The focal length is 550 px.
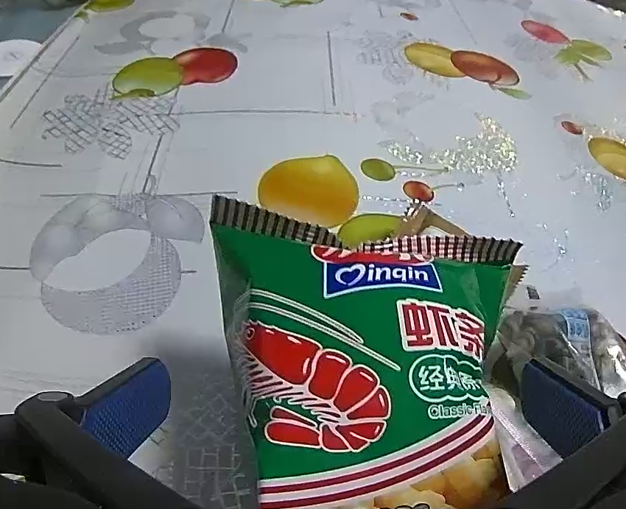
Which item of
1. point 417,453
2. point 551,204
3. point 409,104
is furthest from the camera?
point 409,104

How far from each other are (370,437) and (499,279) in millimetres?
78

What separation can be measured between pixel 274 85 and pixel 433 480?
11.92 inches

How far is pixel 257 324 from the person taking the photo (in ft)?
0.477

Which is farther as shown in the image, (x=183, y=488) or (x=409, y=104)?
(x=409, y=104)

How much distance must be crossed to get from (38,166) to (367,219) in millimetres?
194

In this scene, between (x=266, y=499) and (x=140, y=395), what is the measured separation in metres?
0.038

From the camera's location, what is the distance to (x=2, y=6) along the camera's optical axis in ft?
1.517

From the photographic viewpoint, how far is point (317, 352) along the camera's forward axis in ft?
0.446

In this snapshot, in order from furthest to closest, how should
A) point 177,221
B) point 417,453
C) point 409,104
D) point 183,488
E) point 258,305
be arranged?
point 409,104 > point 177,221 > point 183,488 > point 258,305 > point 417,453

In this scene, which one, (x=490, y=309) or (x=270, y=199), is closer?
(x=490, y=309)

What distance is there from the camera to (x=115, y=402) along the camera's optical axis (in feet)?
0.368

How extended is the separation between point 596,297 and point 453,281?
15.2cm

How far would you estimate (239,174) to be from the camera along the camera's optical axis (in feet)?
0.974

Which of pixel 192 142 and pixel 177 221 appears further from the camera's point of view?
pixel 192 142

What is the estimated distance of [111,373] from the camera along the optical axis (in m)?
0.209

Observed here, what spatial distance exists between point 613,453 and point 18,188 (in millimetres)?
305

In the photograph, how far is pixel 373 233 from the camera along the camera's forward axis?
10.75 inches

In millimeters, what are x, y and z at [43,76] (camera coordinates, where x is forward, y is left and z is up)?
(361, 203, 129)

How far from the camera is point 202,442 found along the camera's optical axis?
0.625ft

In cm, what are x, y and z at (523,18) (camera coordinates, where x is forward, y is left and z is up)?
(53.2, -22.8, 25.7)

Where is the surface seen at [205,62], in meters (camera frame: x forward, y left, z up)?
(0.384, 0.081, 0.140)

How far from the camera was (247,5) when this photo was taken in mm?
464
